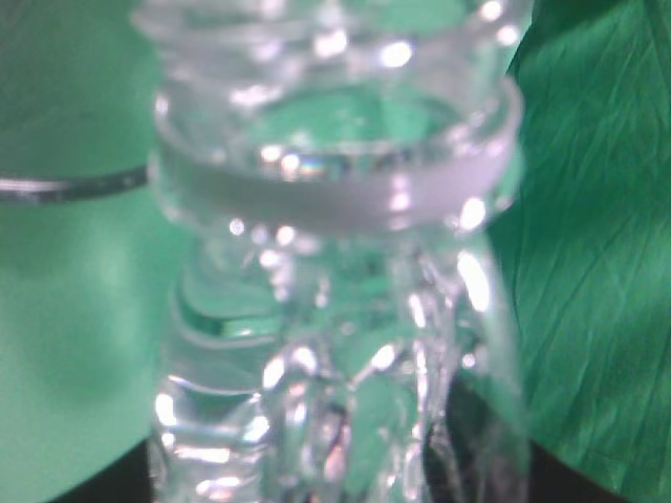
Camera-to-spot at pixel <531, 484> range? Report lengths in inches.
2.8 inches.

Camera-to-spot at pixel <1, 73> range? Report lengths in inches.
6.7 inches.

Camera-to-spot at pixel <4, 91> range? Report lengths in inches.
6.8 inches.

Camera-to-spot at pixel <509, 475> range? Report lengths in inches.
2.8 inches.

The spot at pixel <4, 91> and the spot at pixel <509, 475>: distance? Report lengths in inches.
7.4 inches.

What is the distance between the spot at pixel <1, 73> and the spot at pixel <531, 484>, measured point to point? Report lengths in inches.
7.5 inches.

